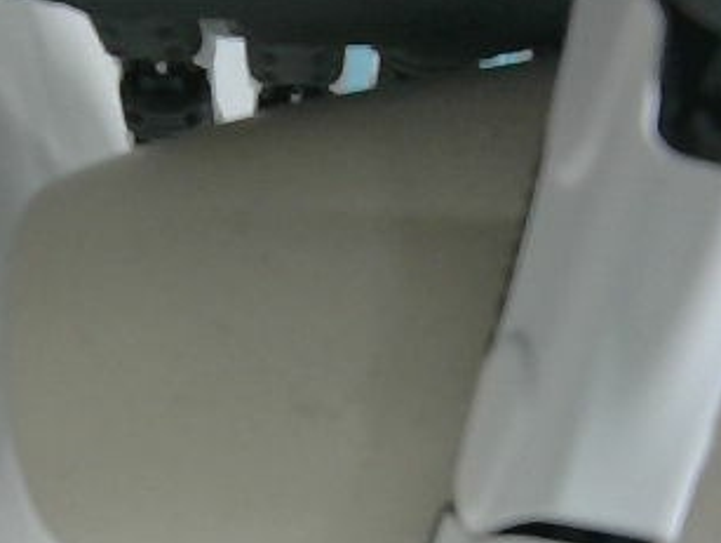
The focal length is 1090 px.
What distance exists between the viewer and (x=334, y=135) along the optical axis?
0.114 meters

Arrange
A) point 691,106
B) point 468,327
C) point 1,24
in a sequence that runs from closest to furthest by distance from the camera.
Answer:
point 691,106 → point 468,327 → point 1,24

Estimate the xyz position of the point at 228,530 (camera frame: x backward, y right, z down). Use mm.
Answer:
(-114, -14, 28)

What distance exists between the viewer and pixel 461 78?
0.116 m

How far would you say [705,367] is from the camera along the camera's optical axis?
0.260 feet

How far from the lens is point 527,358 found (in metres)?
0.084

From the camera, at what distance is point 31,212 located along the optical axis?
4.89 inches

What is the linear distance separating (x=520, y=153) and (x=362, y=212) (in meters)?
0.016

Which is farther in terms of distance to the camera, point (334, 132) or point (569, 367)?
point (334, 132)

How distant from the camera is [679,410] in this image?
8.0 cm

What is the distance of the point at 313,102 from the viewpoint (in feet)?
0.398

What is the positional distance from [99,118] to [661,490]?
0.613 ft

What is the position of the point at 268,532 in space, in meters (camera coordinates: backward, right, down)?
(-0.113, -0.010, 0.027)

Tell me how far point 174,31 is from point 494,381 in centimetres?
7.7

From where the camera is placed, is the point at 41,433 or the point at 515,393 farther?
the point at 41,433

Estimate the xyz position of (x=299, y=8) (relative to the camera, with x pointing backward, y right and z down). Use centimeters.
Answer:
(-10.5, -0.6, -2.5)

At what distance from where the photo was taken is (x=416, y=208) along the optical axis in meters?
0.106

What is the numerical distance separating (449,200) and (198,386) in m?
0.031

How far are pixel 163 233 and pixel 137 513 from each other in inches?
1.21

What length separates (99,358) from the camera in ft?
0.368

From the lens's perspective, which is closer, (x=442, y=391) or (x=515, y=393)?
(x=515, y=393)

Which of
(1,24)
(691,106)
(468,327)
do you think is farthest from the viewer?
(1,24)

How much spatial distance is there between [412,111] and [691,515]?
0.049 metres
